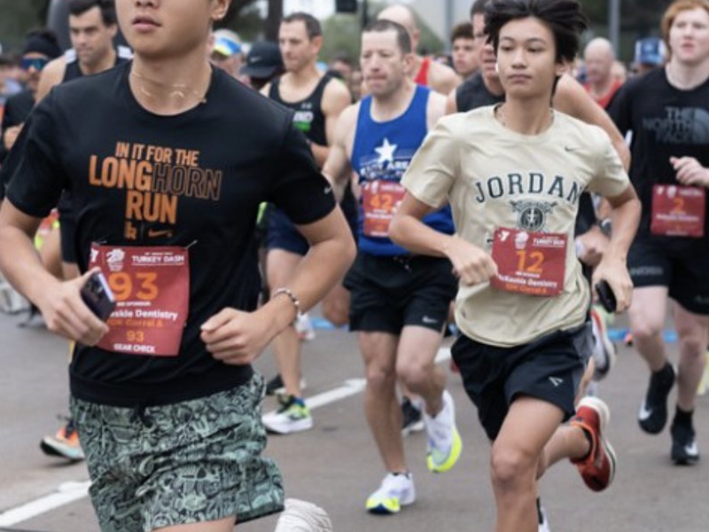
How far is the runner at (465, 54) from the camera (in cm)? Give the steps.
Edge pixels: (458, 23), (467, 78)
Actual size ≈ 33.7 cm
Size in pixels = √((467 − 458)² + (78 − 23)²) = 56 px
Focal length ≈ 1750 px
Distance = focal length × actual size / size in pixels = 1750 × 33.7 / 56 = 1053.1 cm
